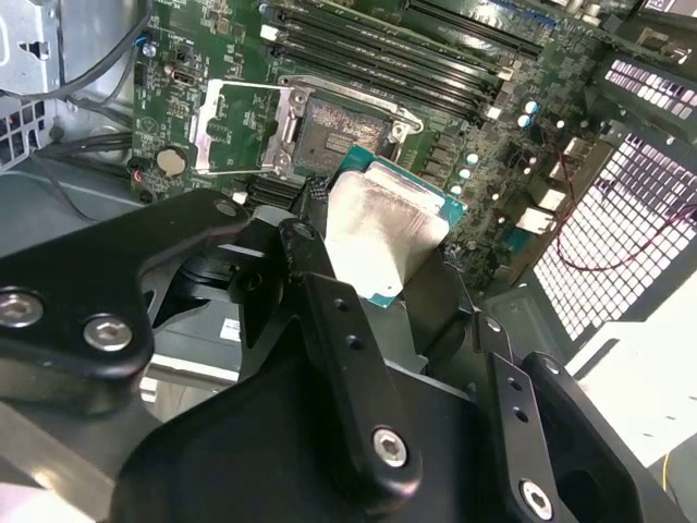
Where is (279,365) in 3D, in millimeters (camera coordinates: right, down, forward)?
(-12, 19, 76)

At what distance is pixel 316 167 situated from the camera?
0.315 m

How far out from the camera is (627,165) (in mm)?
257

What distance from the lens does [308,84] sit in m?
0.282

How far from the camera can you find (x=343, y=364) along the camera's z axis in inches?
2.81

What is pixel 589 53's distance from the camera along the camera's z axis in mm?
271

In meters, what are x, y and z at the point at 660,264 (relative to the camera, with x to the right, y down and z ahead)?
(0.158, 0.002, 0.215)

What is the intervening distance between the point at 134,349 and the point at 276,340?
38mm

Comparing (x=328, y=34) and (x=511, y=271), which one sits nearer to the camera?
(x=328, y=34)

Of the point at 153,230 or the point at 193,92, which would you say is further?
the point at 193,92

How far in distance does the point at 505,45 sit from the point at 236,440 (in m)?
0.282

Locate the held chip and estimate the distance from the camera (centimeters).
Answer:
[380,233], 14.7 centimeters

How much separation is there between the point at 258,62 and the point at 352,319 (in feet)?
0.804

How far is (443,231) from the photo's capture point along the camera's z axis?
0.480 ft

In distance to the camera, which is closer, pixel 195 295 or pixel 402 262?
pixel 195 295

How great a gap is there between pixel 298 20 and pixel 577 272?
234 millimetres

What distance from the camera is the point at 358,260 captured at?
154 mm

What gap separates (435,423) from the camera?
0.079 metres
